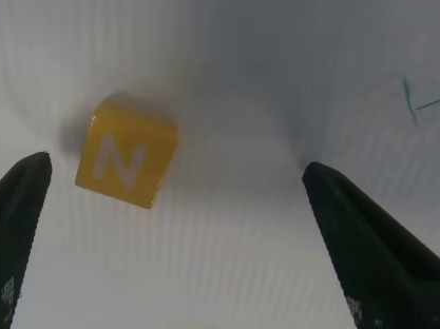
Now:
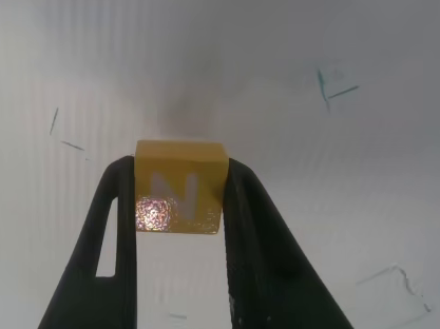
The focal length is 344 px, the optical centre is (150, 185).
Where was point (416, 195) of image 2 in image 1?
out of view
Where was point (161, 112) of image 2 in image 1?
[211, 136]
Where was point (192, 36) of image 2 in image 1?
[247, 47]
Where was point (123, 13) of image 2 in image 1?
[165, 26]
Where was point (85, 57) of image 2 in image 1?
[122, 79]
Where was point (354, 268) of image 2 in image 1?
out of view
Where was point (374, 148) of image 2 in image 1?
out of view
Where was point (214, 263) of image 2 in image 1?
[271, 298]
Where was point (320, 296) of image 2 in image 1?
on the gripper
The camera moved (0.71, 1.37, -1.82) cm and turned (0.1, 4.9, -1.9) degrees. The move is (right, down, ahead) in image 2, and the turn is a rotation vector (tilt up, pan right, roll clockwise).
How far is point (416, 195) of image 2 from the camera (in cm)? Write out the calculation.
Match in image 1: out of view, so can't triangulate
Estimated depth ≈ 16.1 cm
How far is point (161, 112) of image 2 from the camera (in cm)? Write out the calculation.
Match in image 1: (211, 136)
Lens distortion: small
With the camera's turn undone = (211, 136) rotated by (-0.1, -4.9, 1.9) degrees = (183, 139)
Disparity in y = 139 − 112 = 27 px
Pixels from centre = 139 − 185 = -46 px
Depth = (focal length × move down − pixels from centre × move ahead) / disparity = (344 × 1.37 − (-46) × (-1.82)) / 27 = (471.28 − 83.72) / 27 = 387.56 / 27 = 14.4 cm
